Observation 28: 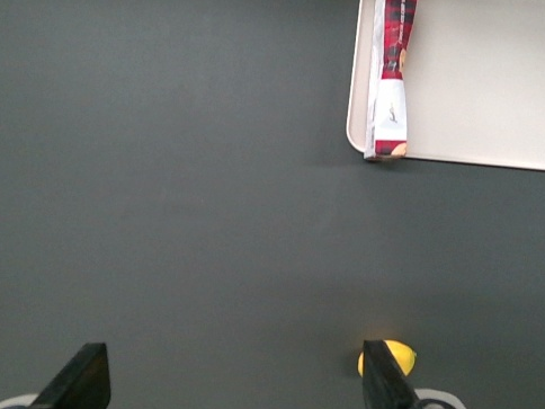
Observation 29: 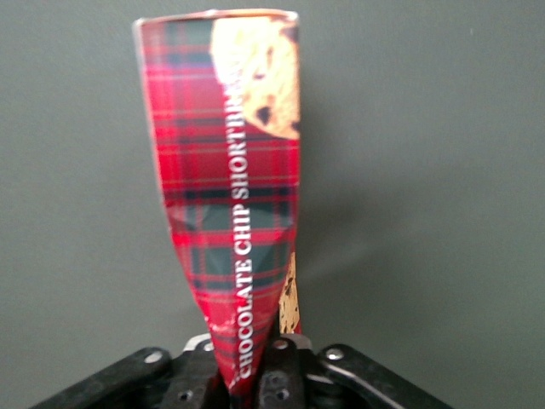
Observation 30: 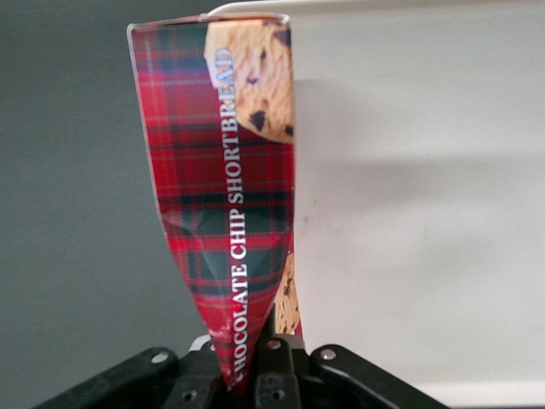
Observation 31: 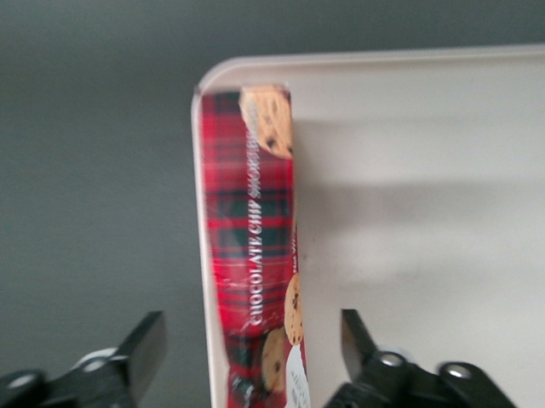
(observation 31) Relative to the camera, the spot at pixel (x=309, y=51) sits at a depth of 208 mm.
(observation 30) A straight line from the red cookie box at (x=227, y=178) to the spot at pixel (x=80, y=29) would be 204 mm long.
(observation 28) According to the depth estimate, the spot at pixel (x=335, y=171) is 601 mm from the camera.
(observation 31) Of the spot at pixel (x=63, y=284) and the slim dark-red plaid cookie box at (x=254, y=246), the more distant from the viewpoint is the spot at pixel (x=63, y=284).
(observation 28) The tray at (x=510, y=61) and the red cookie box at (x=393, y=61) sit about 176 mm from each other.
